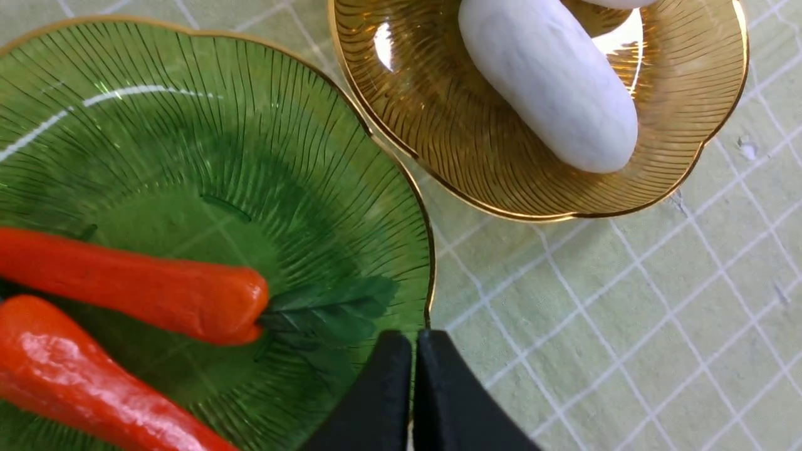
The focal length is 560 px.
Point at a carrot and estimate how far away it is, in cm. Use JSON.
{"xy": [143, 288], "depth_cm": 25.0}
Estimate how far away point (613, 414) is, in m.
0.338
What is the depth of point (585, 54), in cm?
29.2
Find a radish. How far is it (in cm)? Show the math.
Location: (551, 82)
Edge pixels: (511, 104), (597, 48)
Size in the image = sqrt((597 - 511)**2 + (104 - 48)**2) = 103 px
Physical size ~ 5.2 cm
Distance from the camera = focal length * physical size / size in the image = 560 * 5.2 / 103 = 28.3 cm
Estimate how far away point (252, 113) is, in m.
0.284
